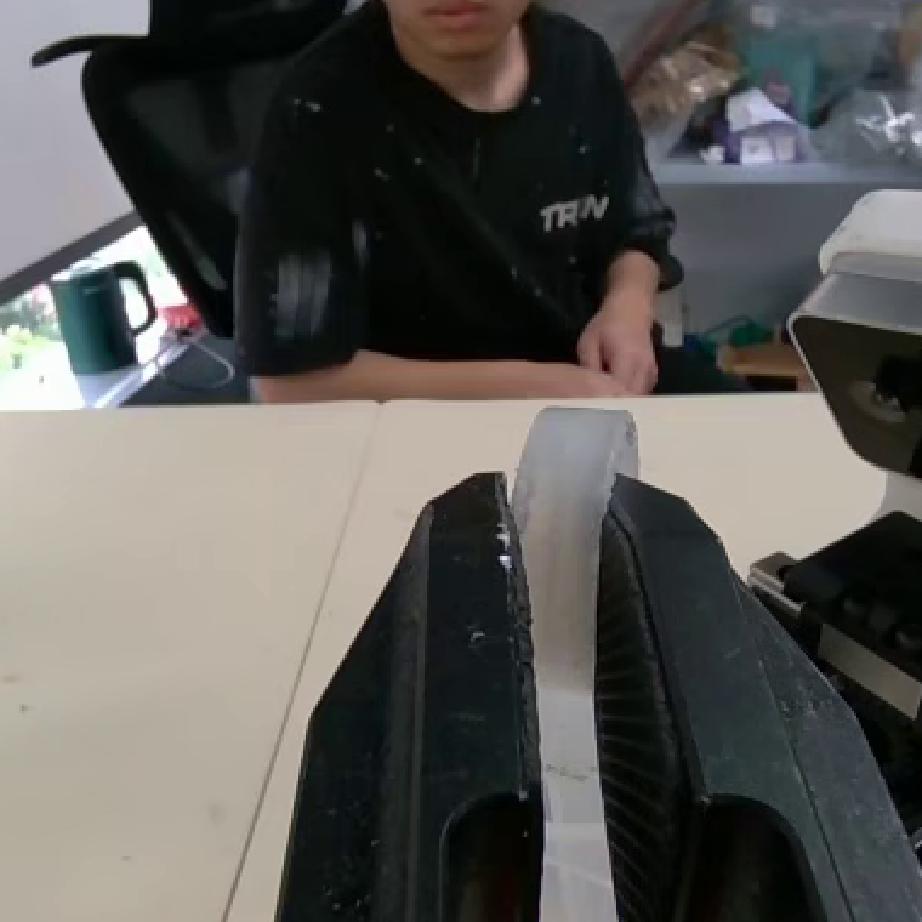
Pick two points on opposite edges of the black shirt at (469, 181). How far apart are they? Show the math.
Real size ≈ 39.9 cm
Opposite edges: (249, 192), (647, 173)
Size in pixels = √((647 − 249)² + (192 − 173)²) = 398 px
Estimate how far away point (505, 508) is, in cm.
9.1
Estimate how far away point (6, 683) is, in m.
0.420
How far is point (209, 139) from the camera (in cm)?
101.8
